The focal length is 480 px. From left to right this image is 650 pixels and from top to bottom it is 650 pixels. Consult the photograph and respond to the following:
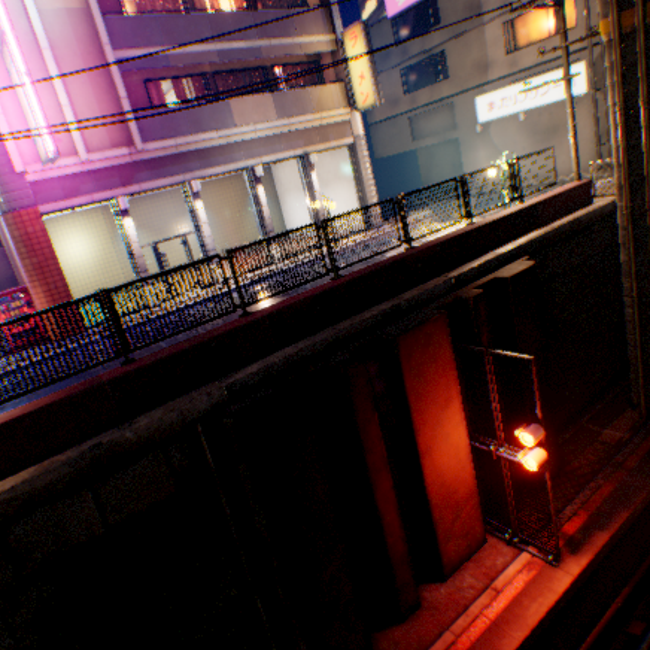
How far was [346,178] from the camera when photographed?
2387 centimetres

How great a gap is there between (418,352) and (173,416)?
195 inches

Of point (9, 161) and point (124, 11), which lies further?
point (124, 11)

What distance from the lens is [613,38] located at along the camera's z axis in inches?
474

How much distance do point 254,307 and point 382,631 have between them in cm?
904

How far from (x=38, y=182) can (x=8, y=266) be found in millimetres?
5742

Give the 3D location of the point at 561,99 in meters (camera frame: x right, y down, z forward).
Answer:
(11.82, -11.41, 24.36)

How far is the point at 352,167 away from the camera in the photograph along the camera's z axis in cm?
2318

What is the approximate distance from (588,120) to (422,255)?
1885 cm

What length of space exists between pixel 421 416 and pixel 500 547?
14.0 ft

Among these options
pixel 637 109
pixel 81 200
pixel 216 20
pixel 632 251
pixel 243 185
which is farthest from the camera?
pixel 243 185

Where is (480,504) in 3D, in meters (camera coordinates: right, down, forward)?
(3.85, 4.46, 12.28)

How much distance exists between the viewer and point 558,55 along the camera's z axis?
2392 centimetres

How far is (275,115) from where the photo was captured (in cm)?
1978

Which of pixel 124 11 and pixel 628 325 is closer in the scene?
pixel 628 325

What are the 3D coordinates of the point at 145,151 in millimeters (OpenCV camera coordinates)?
(-6561, -6343, 16841)

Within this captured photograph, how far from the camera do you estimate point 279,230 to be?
29.2 meters

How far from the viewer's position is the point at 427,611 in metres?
10.5

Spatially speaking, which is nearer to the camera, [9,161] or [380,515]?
[380,515]

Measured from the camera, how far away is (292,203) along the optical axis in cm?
2834

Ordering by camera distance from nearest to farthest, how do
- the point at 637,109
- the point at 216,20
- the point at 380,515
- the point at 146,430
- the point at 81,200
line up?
the point at 146,430, the point at 380,515, the point at 637,109, the point at 81,200, the point at 216,20

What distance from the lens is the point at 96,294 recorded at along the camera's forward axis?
7.60 meters

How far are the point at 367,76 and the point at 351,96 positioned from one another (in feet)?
4.72
